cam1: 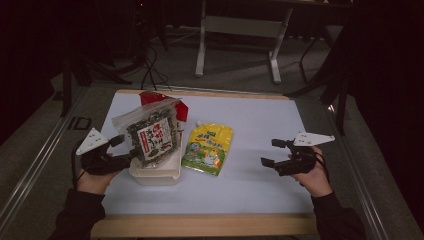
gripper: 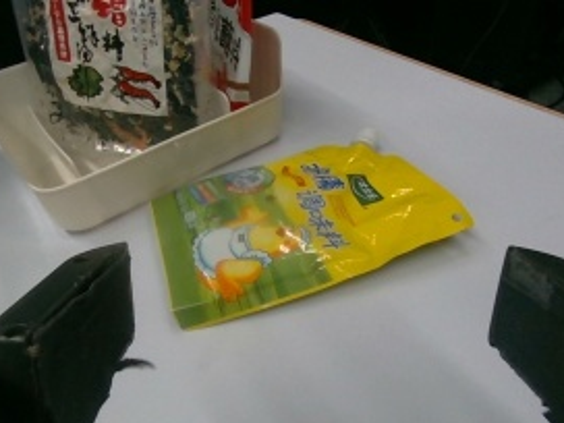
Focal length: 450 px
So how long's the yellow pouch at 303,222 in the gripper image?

200 mm.

